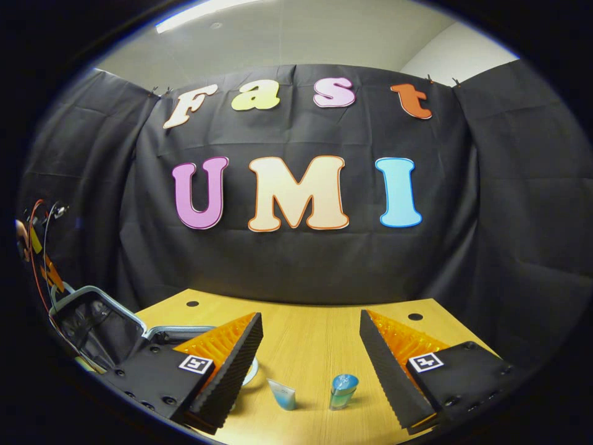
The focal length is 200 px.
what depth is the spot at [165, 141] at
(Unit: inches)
~32 in
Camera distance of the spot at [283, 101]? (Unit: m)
~0.79 m
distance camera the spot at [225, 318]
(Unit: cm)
~60 cm
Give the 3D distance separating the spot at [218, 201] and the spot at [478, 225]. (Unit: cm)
~122 cm
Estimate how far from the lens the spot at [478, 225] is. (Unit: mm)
~682 mm
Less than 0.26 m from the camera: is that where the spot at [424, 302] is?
no
